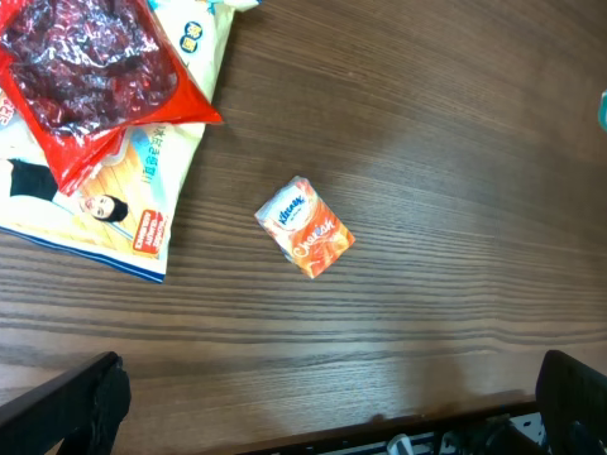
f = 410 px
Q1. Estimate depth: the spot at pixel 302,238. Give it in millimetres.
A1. 334 millimetres

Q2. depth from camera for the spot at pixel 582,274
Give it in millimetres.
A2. 552 millimetres

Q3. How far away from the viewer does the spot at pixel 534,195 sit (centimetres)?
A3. 48.1 centimetres

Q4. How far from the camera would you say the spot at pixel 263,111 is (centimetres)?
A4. 33.5 centimetres

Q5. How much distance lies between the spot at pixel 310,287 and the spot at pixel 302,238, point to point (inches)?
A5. 2.6 inches

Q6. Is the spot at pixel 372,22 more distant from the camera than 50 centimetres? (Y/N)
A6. N

